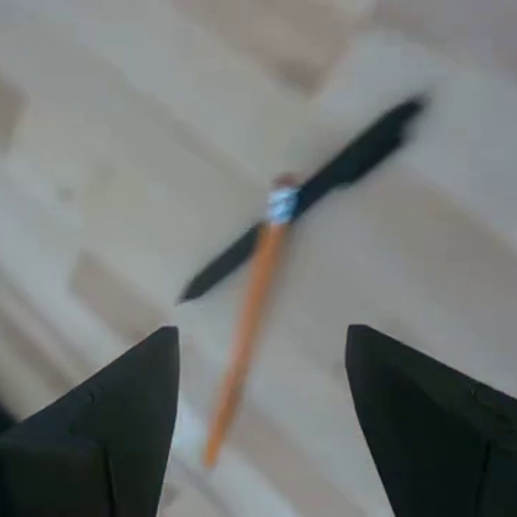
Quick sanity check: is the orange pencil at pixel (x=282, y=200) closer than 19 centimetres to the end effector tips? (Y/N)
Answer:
Y
